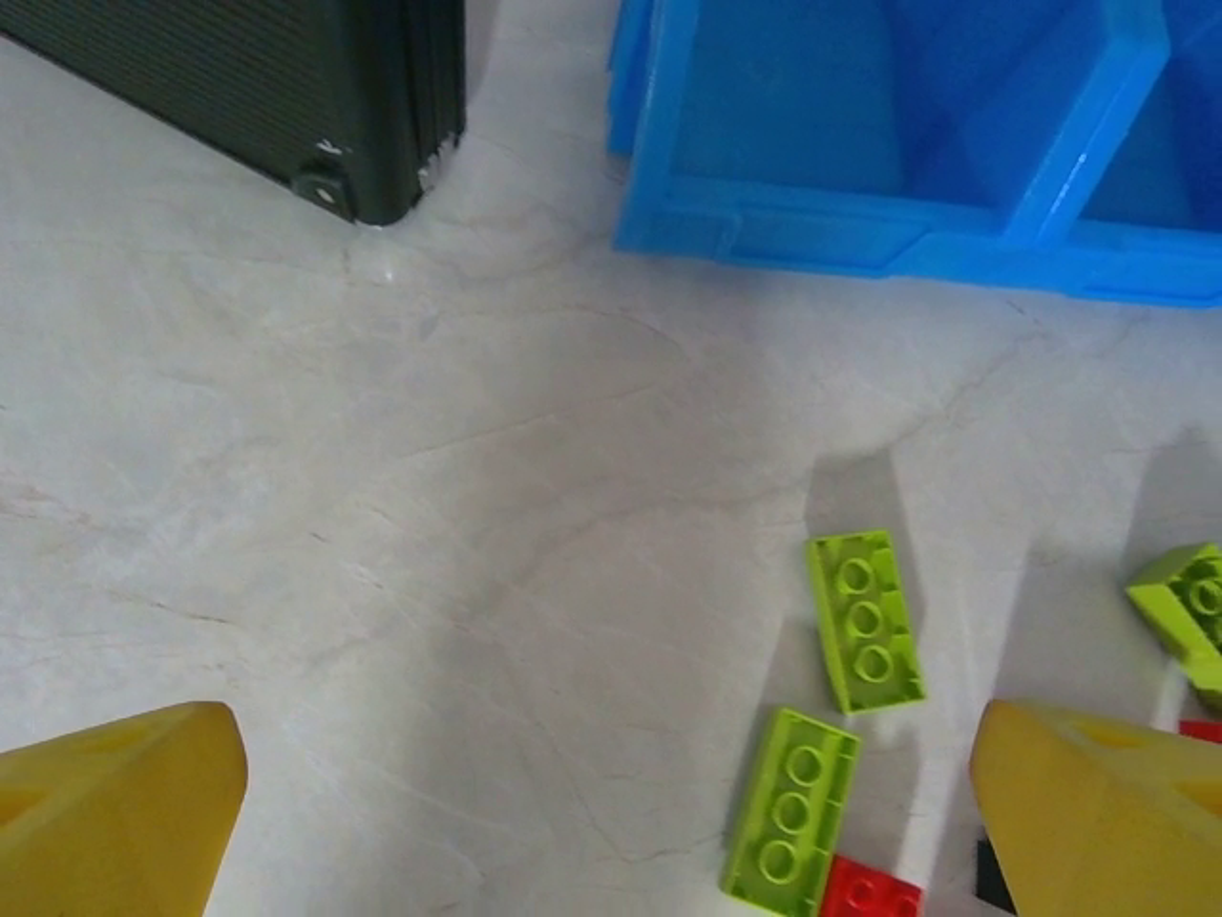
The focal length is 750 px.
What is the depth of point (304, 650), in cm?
25.2
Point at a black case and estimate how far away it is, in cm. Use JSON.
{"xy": [337, 96], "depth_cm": 21.1}
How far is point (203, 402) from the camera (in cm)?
26.8
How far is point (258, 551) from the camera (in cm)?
25.8
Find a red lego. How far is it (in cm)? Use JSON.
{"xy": [860, 889], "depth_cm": 24.3}
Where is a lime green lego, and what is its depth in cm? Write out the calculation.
Pixel: (783, 845)
Edge pixels: (745, 800), (838, 827)
Size in pixels = sqrt((838 - 745)^2 + (827 - 800)^2) = 97 px
Physical size ≈ 3.4 cm
Depth = focal length * physical size / size in pixels = 750 * 3.4 / 97 = 26.3 cm
